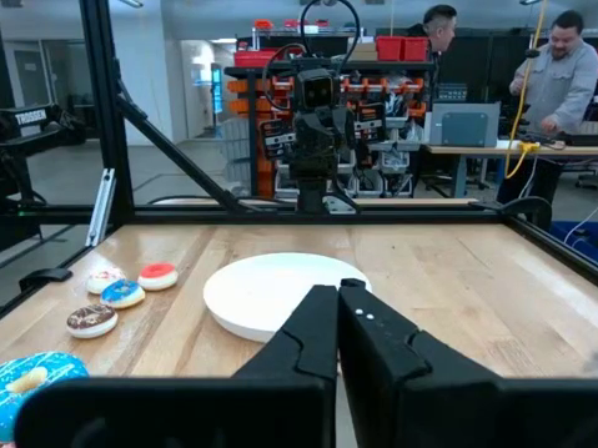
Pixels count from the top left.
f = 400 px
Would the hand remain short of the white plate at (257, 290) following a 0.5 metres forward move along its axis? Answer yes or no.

no

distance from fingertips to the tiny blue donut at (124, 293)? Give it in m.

0.409

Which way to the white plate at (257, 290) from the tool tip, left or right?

left

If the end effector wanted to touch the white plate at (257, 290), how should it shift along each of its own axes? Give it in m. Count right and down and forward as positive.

(-0.059, 0.189, 0.333)

